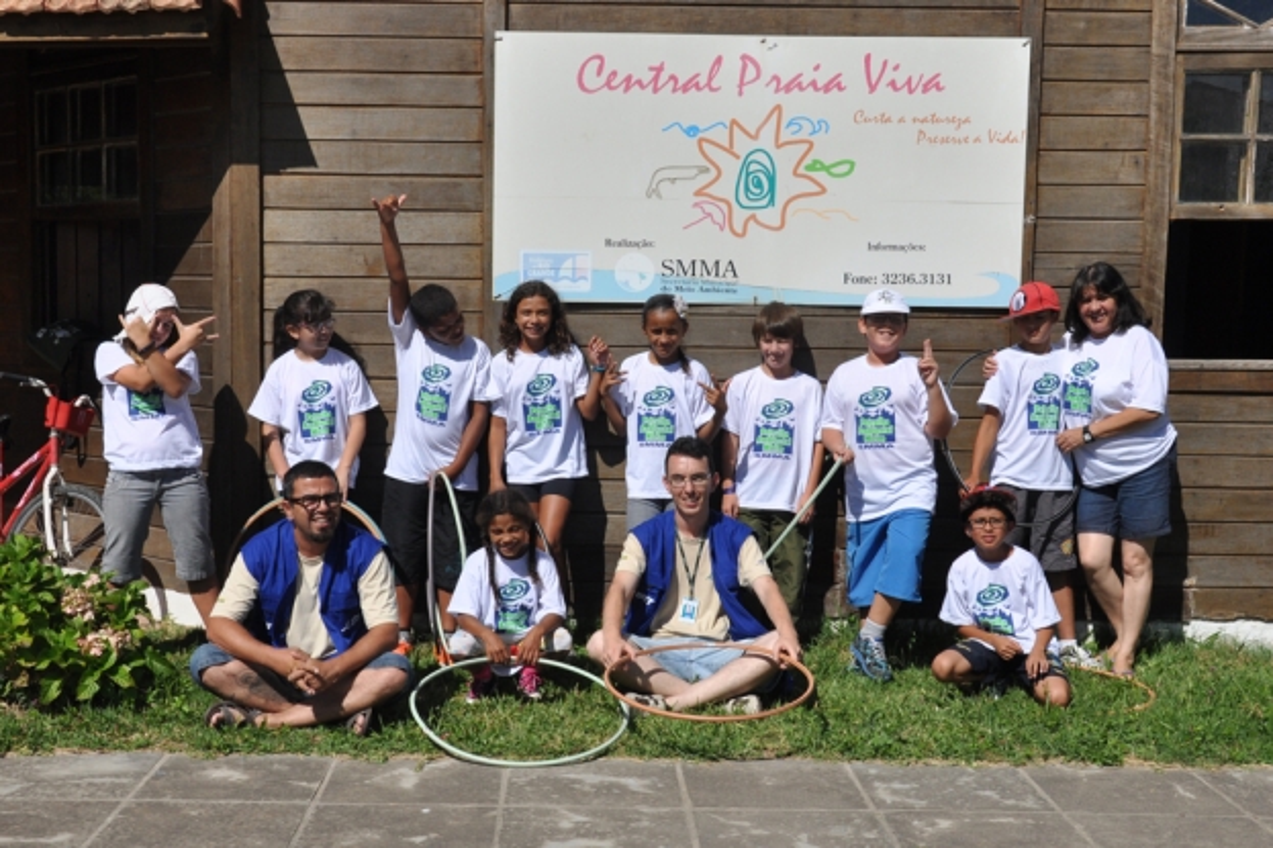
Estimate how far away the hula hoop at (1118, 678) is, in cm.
623.8
